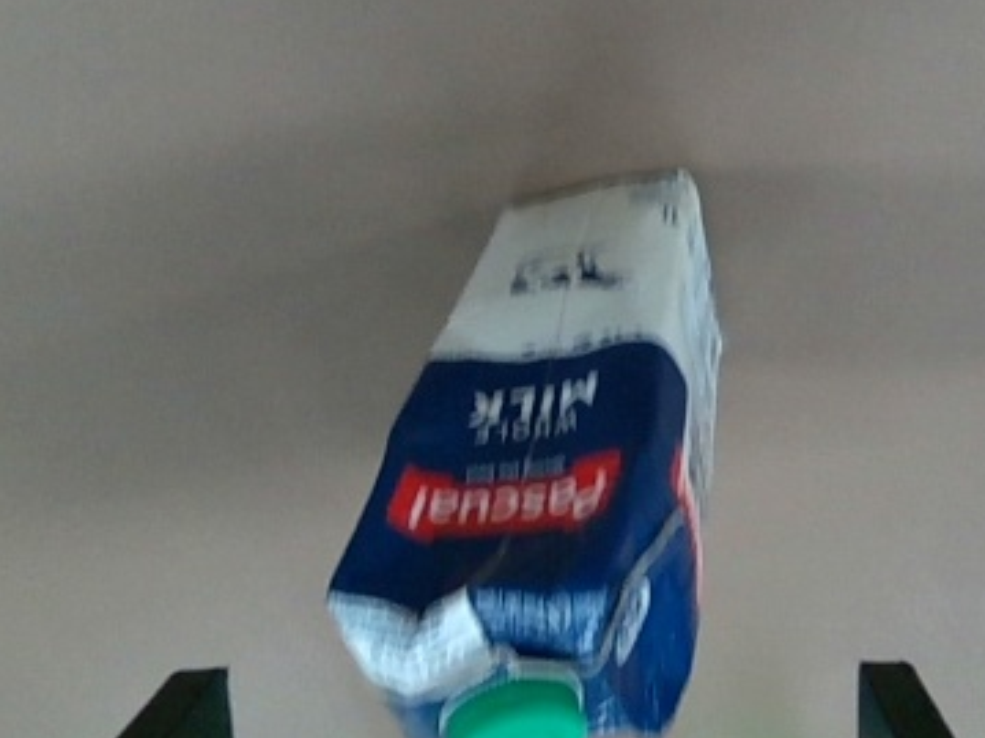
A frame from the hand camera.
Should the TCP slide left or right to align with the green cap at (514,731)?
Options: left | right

left

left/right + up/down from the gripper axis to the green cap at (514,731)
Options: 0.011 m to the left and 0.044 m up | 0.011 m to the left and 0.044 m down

0.011 m to the left and 0.044 m down

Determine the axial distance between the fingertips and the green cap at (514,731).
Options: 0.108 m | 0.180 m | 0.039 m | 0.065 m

0.065 m

